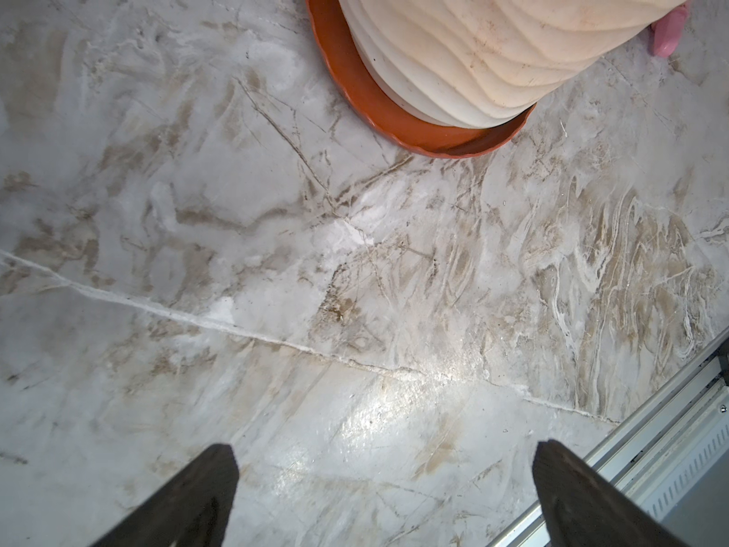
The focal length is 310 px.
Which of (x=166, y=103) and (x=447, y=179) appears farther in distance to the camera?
(x=447, y=179)

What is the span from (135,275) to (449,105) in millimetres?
225

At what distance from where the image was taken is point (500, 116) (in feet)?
0.67

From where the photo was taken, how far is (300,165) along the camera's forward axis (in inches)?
9.34

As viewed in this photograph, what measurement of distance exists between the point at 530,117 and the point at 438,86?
0.17m

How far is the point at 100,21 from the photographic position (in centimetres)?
20.9

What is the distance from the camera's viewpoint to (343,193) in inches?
9.64

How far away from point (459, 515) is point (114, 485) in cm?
26.0

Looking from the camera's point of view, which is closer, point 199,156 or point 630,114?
point 199,156

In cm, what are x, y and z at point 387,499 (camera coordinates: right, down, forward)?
(1.9, 17.3, 24.4)

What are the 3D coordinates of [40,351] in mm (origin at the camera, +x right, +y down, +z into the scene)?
(-189, 43, 193)

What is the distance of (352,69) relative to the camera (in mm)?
230

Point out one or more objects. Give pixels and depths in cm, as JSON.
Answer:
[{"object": "metal rail", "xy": [665, 455], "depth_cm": 33.3}]

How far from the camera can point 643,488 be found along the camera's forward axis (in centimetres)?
32.1

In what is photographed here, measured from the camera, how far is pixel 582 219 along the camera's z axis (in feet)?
1.02

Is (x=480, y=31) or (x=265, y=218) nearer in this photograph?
(x=480, y=31)

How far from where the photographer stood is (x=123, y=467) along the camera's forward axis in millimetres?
200

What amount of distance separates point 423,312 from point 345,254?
0.08m
